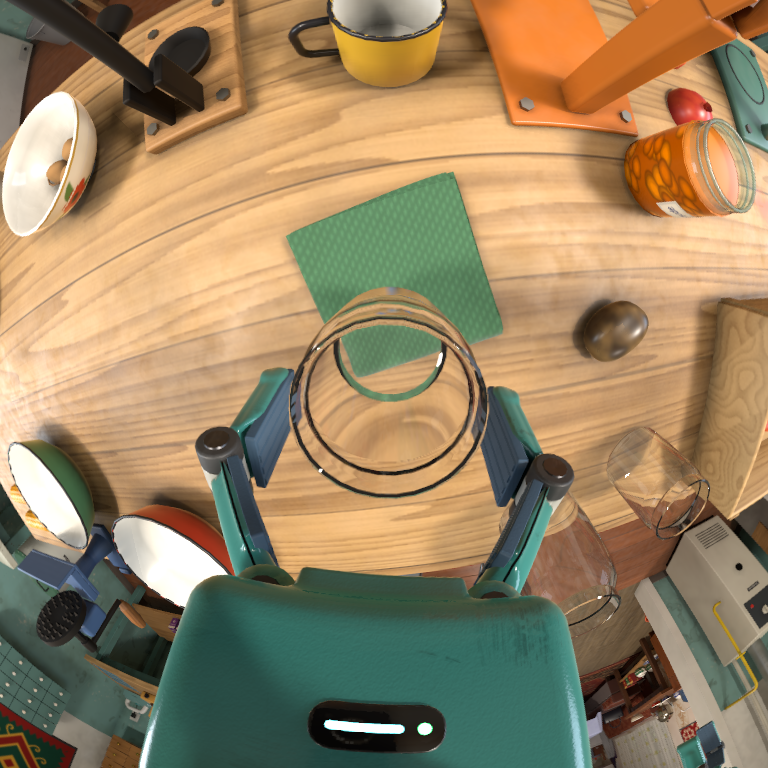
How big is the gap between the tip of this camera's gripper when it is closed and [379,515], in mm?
281

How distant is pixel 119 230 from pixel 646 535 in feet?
8.20

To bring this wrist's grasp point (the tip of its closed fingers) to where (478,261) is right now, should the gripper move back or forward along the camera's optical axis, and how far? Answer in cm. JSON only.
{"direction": "forward", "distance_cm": 13.4}

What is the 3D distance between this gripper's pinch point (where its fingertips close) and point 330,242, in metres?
0.19

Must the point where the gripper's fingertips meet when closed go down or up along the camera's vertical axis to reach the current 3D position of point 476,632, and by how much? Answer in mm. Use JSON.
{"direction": "down", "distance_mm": 29}

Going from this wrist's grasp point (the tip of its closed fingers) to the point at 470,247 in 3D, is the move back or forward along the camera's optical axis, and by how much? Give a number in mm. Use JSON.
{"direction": "forward", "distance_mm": 130}

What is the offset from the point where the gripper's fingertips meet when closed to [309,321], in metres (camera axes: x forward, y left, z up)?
(0.163, 0.069, 0.067)

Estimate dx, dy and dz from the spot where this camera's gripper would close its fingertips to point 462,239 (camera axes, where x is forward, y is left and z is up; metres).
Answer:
(0.128, -0.064, 0.132)

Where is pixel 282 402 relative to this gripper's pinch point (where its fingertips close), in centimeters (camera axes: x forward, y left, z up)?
(-1.4, 3.9, 0.4)

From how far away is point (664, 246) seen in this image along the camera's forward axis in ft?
0.84

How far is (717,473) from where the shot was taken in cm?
29.2

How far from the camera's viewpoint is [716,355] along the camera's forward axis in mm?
288

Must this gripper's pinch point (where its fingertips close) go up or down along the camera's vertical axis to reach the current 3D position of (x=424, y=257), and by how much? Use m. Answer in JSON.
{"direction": "up", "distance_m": 0.118}

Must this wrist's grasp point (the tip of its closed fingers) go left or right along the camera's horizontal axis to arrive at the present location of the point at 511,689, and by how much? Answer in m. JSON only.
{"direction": "right", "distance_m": 0.017}

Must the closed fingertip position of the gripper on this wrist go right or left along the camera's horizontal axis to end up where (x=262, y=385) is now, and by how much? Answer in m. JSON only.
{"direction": "left", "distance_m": 0.048}

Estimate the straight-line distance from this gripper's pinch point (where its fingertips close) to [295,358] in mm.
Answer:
198

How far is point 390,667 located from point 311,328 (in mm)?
286

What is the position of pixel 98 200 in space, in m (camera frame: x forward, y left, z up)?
(0.247, 0.322, 0.207)

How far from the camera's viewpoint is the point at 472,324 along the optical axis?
0.943 feet

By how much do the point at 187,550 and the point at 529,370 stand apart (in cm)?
53.0
